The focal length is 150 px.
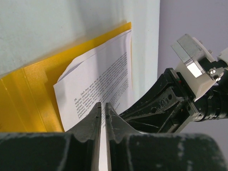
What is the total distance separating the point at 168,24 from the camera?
60.2 centimetres

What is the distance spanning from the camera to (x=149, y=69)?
0.539 m

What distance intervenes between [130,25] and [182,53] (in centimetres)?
15.3

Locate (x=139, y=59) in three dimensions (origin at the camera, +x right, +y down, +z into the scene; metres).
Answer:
(0.067, -0.068, 0.406)

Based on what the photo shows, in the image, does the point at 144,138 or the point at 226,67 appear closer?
the point at 144,138

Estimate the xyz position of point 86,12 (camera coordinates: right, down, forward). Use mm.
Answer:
(-32, -81, 169)

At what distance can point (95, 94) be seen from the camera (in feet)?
0.691

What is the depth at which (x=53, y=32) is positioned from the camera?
13.0cm

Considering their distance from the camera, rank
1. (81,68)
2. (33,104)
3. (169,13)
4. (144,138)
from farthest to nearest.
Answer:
1. (169,13)
2. (81,68)
3. (33,104)
4. (144,138)

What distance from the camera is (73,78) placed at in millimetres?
162

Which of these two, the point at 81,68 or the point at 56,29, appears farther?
the point at 81,68

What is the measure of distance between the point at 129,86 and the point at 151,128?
114mm

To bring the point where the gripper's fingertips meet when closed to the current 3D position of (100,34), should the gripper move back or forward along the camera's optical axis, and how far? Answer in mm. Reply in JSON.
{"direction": "forward", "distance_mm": 57}

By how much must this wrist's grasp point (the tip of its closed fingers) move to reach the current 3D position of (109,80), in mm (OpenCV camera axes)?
(4, -27, 99)

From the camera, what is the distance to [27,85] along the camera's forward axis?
0.113 metres

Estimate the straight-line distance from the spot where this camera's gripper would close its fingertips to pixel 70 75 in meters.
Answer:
0.046

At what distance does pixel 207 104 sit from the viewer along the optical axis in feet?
0.763

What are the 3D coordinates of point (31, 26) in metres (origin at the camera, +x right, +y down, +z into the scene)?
(-0.061, -0.044, 0.110)

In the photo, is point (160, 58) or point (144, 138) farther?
point (160, 58)

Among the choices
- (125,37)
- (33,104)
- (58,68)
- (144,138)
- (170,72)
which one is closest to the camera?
(144,138)

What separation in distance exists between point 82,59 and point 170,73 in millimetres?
132

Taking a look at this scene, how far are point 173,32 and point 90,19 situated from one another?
0.520 metres

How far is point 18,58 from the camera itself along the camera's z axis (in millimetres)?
104

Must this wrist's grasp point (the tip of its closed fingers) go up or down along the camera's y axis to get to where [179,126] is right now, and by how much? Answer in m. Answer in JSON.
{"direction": "down", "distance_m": 0.040}

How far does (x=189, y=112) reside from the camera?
20.6cm

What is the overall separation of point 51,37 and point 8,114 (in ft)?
0.231

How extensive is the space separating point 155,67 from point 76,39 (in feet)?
1.697
